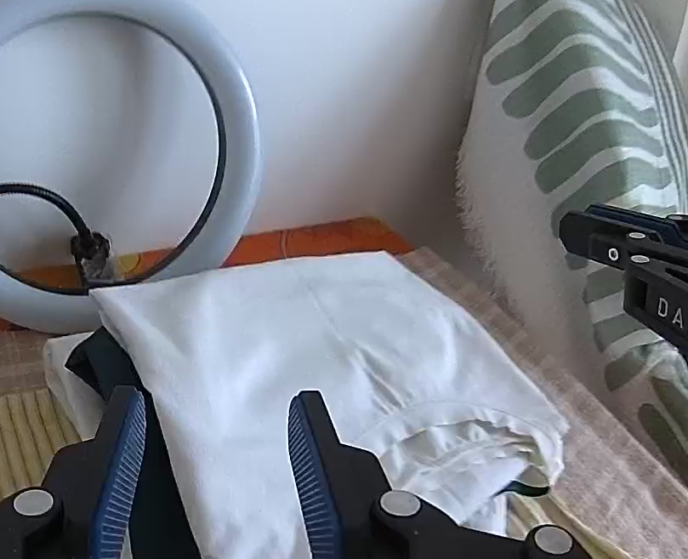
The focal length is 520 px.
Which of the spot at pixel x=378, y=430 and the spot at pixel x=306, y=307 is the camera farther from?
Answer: My answer is the spot at pixel x=306, y=307.
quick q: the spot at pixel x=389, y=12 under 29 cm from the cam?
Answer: No.
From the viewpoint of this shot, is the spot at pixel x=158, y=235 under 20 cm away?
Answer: No.
